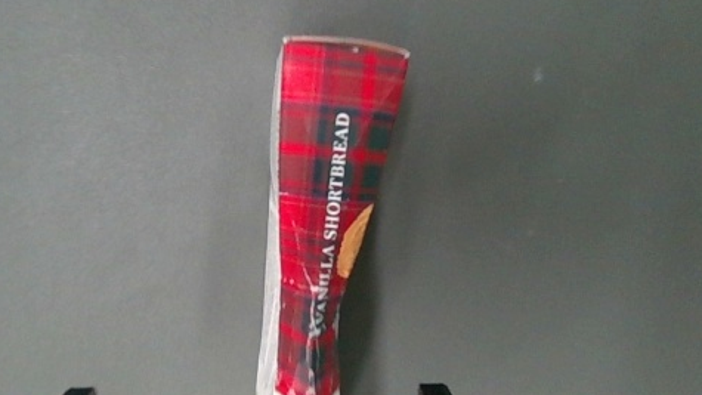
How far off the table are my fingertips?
5.6 inches

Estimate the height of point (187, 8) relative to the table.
0.0 inches

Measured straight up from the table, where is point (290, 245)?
3.7 inches

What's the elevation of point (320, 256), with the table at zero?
3.9 inches

